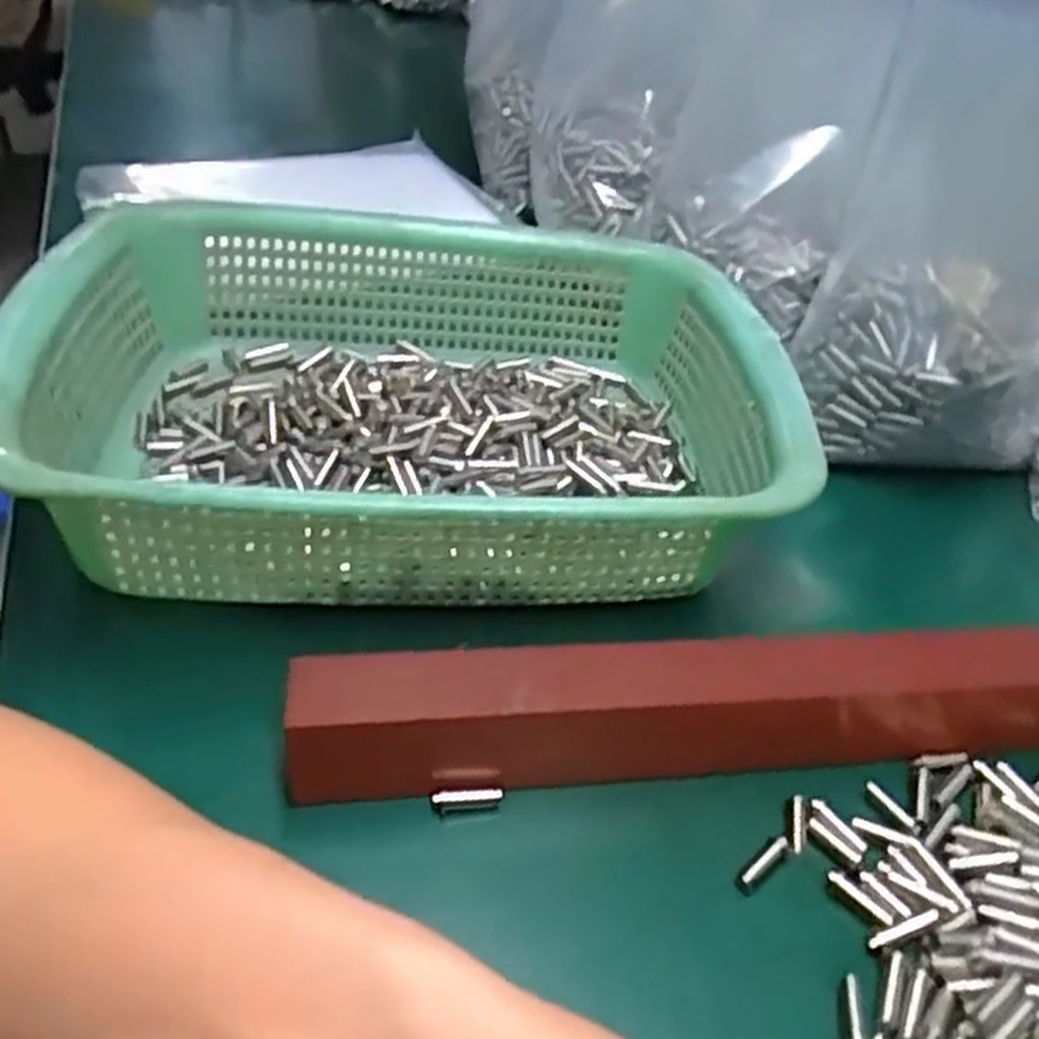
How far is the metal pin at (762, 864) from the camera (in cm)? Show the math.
Edge pixels: (787, 839), (740, 889)
True size ≈ 2.1 cm
Apparent size = √((787 - 740)² + (889 - 839)²) = 69 px
Focal length ≈ 920 px
Distance from the camera = focal length × true size / apparent size = 920 × 2.1 / 69 = 28.0 cm
